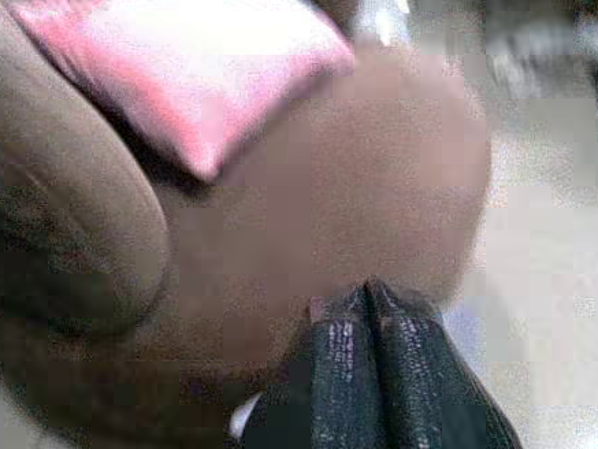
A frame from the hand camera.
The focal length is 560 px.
How far back from the lens is the spot at (575, 326)? In m, please.
Answer:
0.941 m
More than 1 m between the camera and the spot at (125, 125)? (Y/N)
Answer:
N
How far are the spot at (0, 166) and the spot at (318, 240) from each other? In m, please.
Answer:
0.291 m
How far is the spot at (111, 62) from where the picture was taken? In m, please.
Answer:
0.594 m
